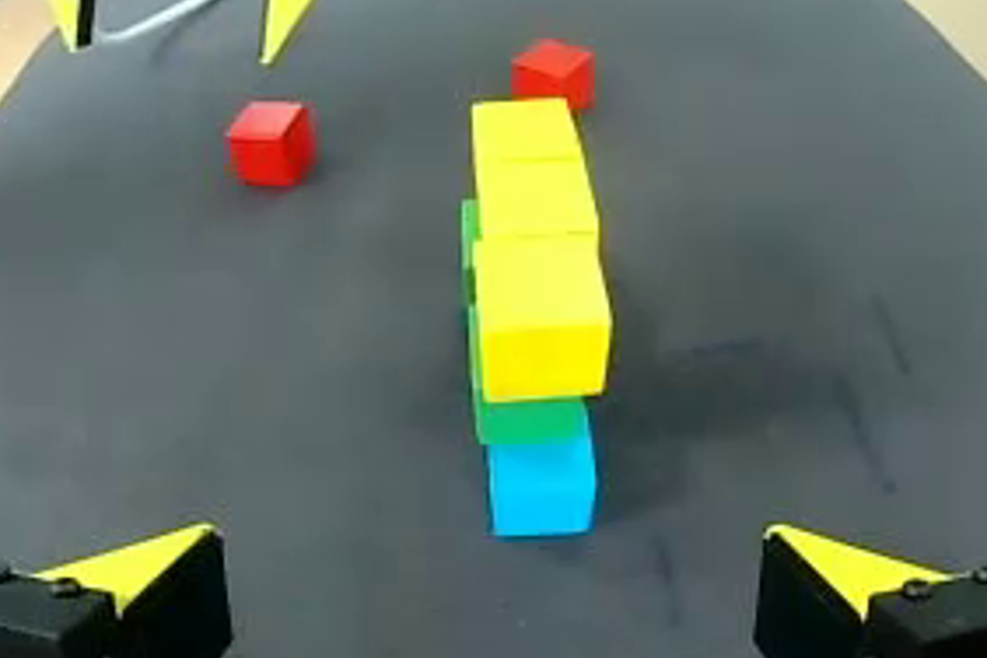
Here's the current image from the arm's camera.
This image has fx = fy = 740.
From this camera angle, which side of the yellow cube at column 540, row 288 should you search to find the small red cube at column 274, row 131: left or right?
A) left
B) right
A) left
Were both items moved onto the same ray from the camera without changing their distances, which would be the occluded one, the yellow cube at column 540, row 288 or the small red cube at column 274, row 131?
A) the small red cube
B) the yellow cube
A) the small red cube
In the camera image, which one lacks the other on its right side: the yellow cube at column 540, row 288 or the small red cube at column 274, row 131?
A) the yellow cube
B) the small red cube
A) the yellow cube
